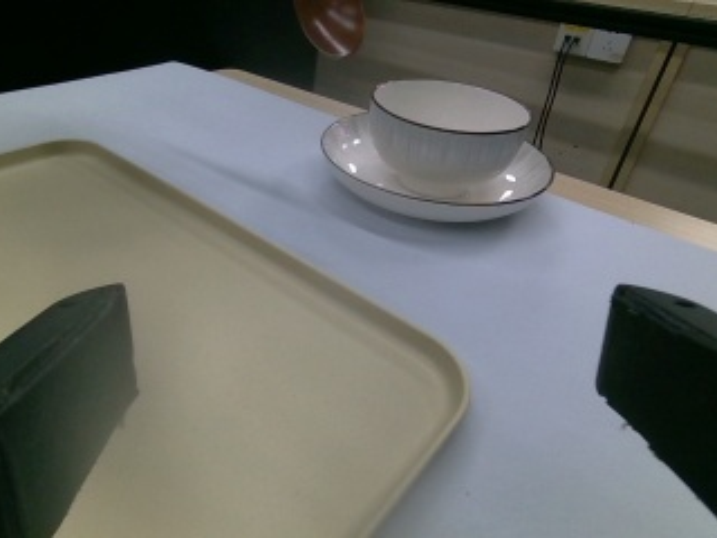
(1) The point at (x=66, y=146) to the point at (x=216, y=353), how far?
1. 0.263m
2. 0.490m
Solution: 1. 0.263m
(2) The point at (x=518, y=229) and the point at (x=677, y=462): which of them is farther from the lens?
1. the point at (x=518, y=229)
2. the point at (x=677, y=462)
Solution: 1. the point at (x=518, y=229)
(3) quick q: the point at (x=498, y=330) farther from cam than the point at (x=216, y=353)?
1. No
2. Yes
Solution: 2. Yes
(4) Camera distance of the point at (x=375, y=355)?
1. 0.055m
2. 0.241m
3. 0.115m
4. 0.506m
Solution: 2. 0.241m
